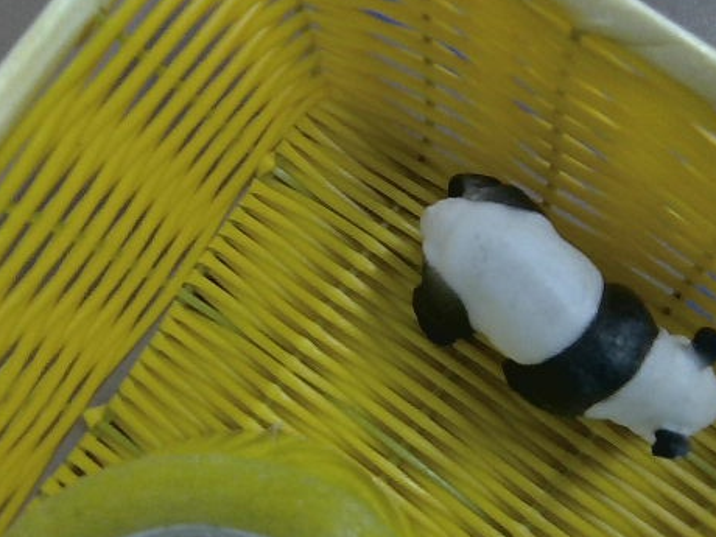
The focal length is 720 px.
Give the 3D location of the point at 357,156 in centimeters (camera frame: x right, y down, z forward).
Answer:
(0.0, -3.2, 20.4)

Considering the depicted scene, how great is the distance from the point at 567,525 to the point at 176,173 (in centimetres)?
13.8

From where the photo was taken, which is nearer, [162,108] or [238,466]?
[238,466]

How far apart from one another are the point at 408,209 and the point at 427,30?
0.164 feet

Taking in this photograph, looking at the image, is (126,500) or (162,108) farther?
(162,108)

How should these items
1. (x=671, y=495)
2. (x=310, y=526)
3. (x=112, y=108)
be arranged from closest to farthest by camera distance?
(x=310, y=526)
(x=112, y=108)
(x=671, y=495)

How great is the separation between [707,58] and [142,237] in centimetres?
13.4

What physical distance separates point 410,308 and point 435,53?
6.8 cm

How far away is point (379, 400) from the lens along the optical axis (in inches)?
7.79

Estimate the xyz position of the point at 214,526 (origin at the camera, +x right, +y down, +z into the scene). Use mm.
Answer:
(-29, 52, 144)

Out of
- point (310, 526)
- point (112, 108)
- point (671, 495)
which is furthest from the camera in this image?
point (671, 495)

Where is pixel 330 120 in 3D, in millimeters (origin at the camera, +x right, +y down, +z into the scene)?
(-8, -41, 203)

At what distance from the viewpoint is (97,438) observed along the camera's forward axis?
19.7 centimetres

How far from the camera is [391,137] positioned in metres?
0.204

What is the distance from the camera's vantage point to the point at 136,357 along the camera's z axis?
20.3cm

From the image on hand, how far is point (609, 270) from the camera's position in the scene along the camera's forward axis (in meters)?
0.196

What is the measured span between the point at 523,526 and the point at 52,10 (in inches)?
6.61

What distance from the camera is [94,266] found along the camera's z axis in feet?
0.580

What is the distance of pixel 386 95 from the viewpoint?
196 mm

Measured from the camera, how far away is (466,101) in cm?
18.3

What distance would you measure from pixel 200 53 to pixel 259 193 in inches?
1.73

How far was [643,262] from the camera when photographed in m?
0.187

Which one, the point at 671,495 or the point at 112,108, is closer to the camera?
the point at 112,108
